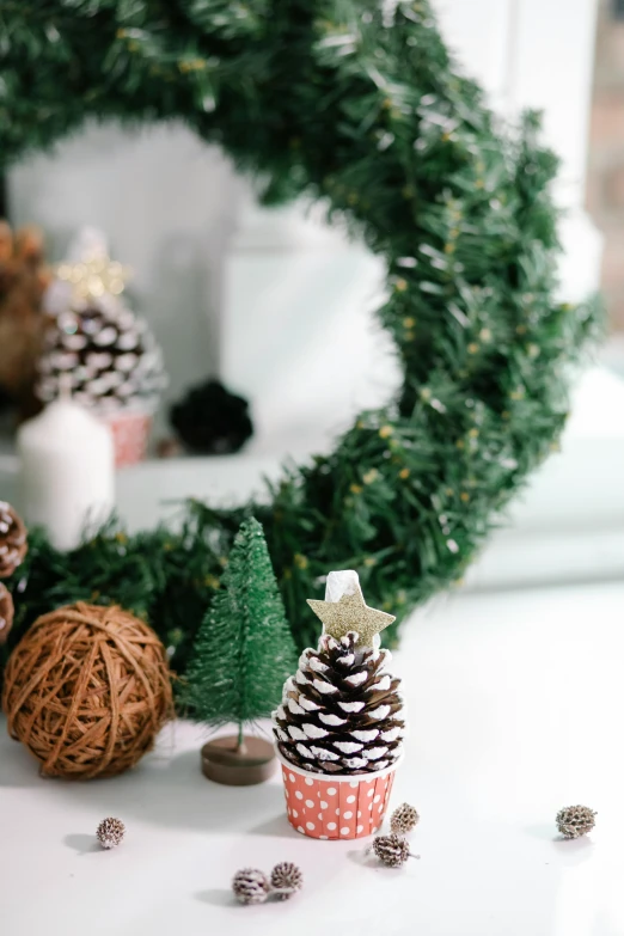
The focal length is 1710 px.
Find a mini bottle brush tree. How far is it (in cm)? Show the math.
Location: (240, 661)
Edge pixels: (231, 783), (252, 518)
Size in pixels = √((252 - 231)² + (783 - 518)²) = 266 px
Real size ≈ 12.7 cm
Distance = focal length · real size / size in pixels = 1710 · 12.7 / 266 = 81.6 cm
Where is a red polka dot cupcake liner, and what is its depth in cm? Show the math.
Location: (336, 801)
Edge pixels: (286, 800), (386, 803)
Size in pixels = √((386 - 286)² + (803 - 800)²) = 100 px
Real size ≈ 4.6 cm
Distance = focal length · real size / size in pixels = 1710 · 4.6 / 100 = 78.7 cm
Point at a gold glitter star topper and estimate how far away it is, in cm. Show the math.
Location: (348, 610)
Edge pixels: (325, 586), (374, 635)
Size in pixels = √((374 - 325)² + (635 - 586)²) = 69 px
Real size ≈ 3.1 cm
Distance = focal length · real size / size in pixels = 1710 · 3.1 / 69 = 76.8 cm
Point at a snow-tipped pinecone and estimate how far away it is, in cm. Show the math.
Location: (341, 710)
Edge pixels: (331, 772), (352, 631)
Size in pixels = √((352 - 331)² + (772 - 631)²) = 143 px
Real size ≈ 6.4 cm
Distance = focal length · real size / size in pixels = 1710 · 6.4 / 143 = 76.5 cm
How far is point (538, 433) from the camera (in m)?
0.919
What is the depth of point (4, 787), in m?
0.826
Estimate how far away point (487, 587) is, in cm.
109.8
